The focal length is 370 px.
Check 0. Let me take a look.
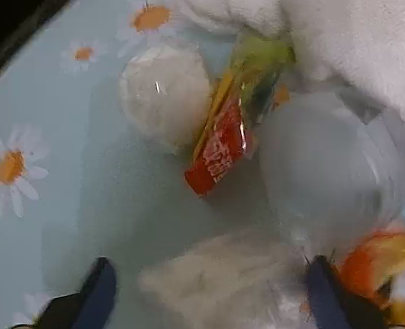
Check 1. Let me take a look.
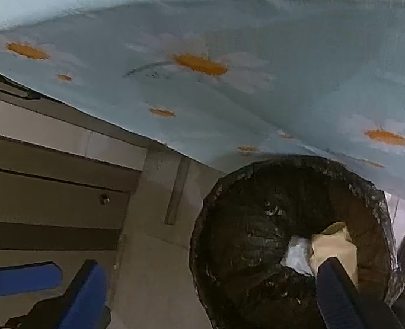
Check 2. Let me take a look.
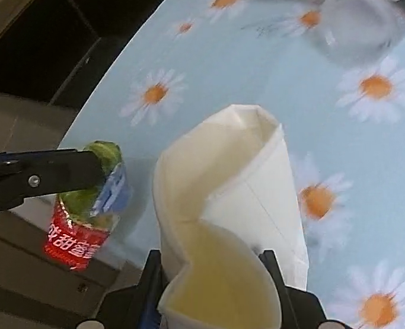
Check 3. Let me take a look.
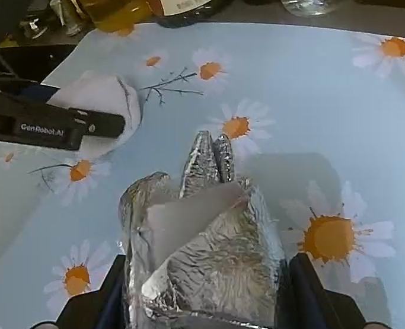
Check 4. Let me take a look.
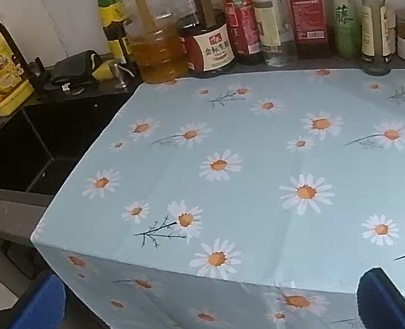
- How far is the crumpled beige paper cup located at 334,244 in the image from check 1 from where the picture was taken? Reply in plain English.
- 16.6 inches or so.
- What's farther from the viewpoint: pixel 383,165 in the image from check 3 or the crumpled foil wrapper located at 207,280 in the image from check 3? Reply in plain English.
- Pixel 383,165 in the image from check 3 is further away.
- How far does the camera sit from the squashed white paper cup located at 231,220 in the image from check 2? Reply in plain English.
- 4.1 inches from the camera.
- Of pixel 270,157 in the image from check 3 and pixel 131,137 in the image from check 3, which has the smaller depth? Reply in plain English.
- Pixel 270,157 in the image from check 3 is nearer.
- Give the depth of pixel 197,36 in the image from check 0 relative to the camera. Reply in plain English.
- 8.5 inches.
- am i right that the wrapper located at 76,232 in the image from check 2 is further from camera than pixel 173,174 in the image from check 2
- Yes.
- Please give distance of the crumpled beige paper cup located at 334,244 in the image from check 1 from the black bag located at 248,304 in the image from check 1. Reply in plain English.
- Looks like 5.4 inches.
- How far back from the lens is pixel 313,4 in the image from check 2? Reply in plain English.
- That's 12.1 inches.
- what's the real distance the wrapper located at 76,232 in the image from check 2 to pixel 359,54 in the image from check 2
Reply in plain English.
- roughly 9.3 inches
